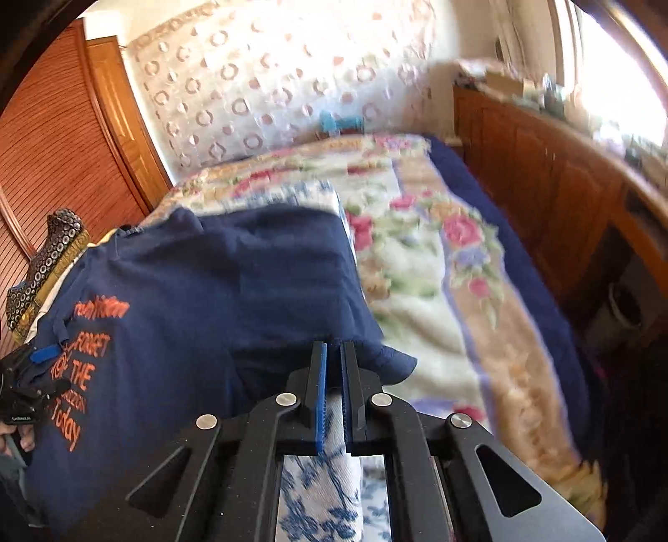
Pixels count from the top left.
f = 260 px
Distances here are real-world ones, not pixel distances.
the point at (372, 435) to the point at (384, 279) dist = 516 millimeters.
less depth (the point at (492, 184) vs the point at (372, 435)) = The point at (372, 435).
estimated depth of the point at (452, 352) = 429 millimeters.
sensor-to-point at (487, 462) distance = 50 millimeters.
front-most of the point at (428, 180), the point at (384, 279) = The point at (384, 279).
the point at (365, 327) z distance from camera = 199 millimeters.
